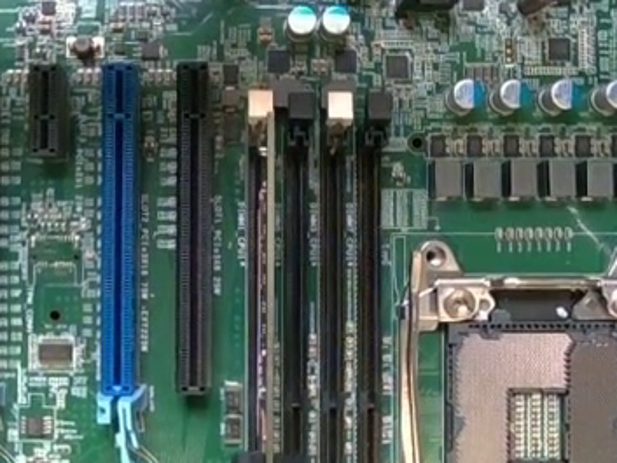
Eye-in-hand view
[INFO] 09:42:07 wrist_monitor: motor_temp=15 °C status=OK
Along the viewing direction, how far away is the spot at (210,214)? Give it in centimeters. Reply in plain English.
=> It's roughly 19.2 centimetres from the lens.
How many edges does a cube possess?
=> Twelve edges
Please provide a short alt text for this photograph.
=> A top-down view of a green computer motherboard with expansion slots, memory slots and a processor socket.
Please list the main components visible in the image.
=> Expansion slots, memory slots, a memory module, capacitors, chips and a processor socket
camera to the open CPU socket located at (532,404) distance pls
Give it in centimeters. Reply in plain English.
=> The open CPU socket located at (532,404) sits about 20.2 centimetres away.
Quick check: how far is the spot at (603,348) from the open CPU socket located at (532,404)? Give it in centimeters. Reply in plain English.
=> Around 2.5 centimetres, point to point.
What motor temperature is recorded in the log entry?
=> 15 °C
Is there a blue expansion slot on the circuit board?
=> Yes, there is.
